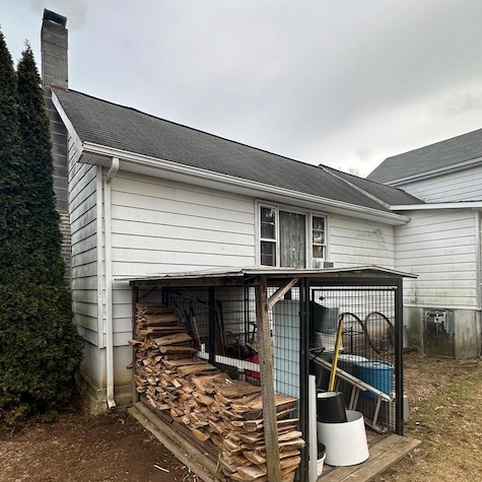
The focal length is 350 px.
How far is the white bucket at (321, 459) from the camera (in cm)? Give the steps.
Opposite edges: (321, 443), (319, 476)
True size ≈ 31.4 cm
Size in the image = sqrt((321 - 319)^2 + (476 - 443)^2) = 33 px
Distance from the camera = focal length * true size / size in the image = 350 * 31.4 / 33 = 333.0 cm
